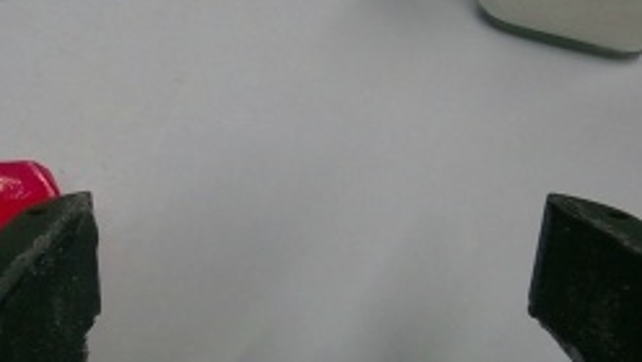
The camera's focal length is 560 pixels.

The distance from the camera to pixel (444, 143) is 19.4 cm.
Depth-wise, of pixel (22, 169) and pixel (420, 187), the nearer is pixel (22, 169).
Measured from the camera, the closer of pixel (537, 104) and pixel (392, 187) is pixel (392, 187).
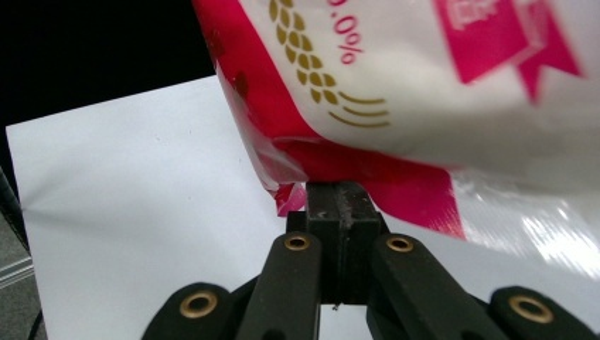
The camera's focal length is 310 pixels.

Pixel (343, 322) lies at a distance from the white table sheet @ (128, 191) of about 19.1 cm.
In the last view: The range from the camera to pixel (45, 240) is 20.8 cm.
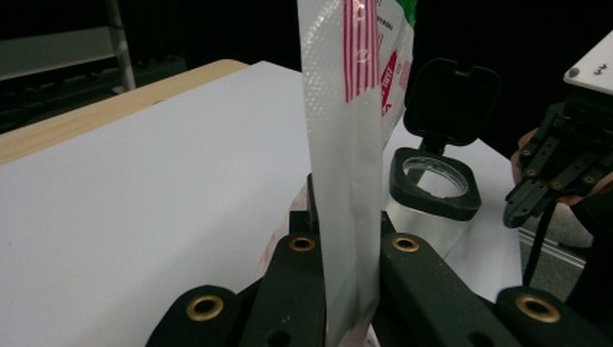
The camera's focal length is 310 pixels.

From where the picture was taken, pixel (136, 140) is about 39.0 cm away.
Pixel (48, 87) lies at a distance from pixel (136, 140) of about 197.9 cm.
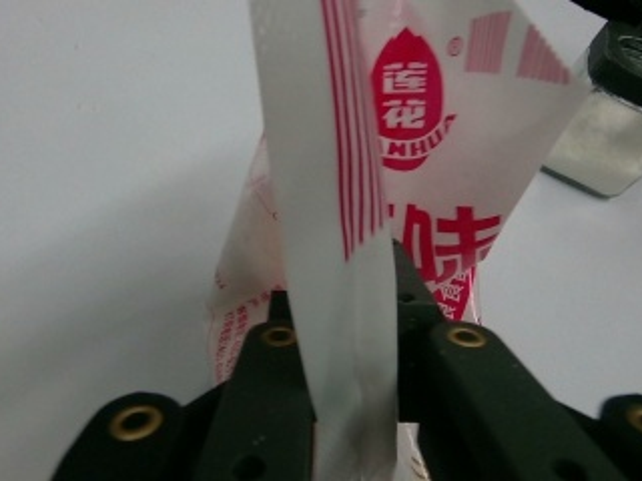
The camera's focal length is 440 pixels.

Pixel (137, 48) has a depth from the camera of 27.9 cm.
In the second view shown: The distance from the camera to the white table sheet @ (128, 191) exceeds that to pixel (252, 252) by 4.6 cm.
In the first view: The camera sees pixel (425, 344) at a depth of 14.8 cm.
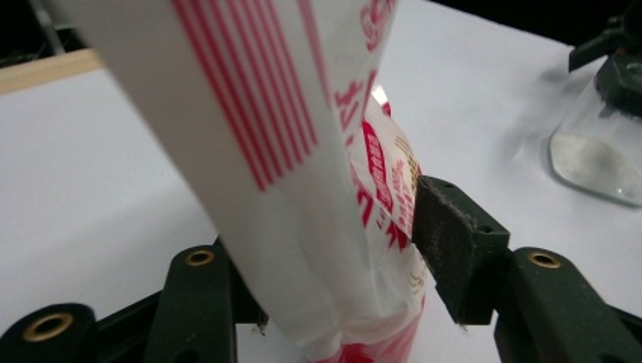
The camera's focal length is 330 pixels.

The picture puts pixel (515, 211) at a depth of 22.9 cm.
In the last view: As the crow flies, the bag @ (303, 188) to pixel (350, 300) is 3.4 cm.
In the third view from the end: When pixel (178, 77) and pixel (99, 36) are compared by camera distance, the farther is pixel (99, 36).
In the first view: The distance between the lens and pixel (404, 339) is 14.8 cm.
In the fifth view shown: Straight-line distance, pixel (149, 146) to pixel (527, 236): 26.9 cm.
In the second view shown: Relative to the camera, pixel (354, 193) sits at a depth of 8.9 cm.
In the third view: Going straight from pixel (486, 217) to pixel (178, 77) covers 56.4 cm.
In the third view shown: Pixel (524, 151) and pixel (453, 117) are 7.0 cm apart.
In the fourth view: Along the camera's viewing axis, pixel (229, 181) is 23.4 cm out.
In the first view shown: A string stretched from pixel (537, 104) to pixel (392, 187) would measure 7.1 cm.
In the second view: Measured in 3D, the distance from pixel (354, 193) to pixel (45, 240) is 22.7 cm.
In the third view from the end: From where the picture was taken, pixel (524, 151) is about 28.5 cm away.
